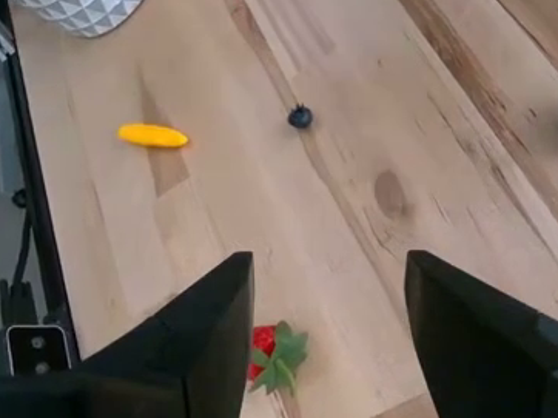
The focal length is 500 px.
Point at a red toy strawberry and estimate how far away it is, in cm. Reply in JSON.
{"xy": [276, 344], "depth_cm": 26.8}
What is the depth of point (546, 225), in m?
0.245
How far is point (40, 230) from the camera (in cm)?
40.8
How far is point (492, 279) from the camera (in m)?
0.249
